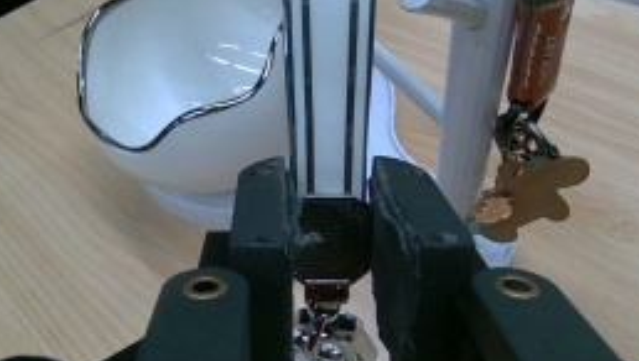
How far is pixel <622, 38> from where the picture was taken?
approximately 36 cm
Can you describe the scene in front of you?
A pair of dark gripper jaws is at the bottom of the view, around a white strip with black stripes that has a dark textured piece and silvery metal parts below it. Behind it are a white bowl-like object with a wavy silver rim and a pale stand on a light wood-grain surface. On the right hangs a brown and orange item with a flat gold charm.
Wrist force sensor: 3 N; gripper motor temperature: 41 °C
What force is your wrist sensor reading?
My wrist force sensor reads 3 N.
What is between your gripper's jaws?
A striped strip with a dark textured piece
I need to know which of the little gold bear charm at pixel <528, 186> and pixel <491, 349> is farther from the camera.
the little gold bear charm at pixel <528, 186>
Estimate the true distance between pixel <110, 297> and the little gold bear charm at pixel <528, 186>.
approximately 20 cm
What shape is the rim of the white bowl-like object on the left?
Wavy
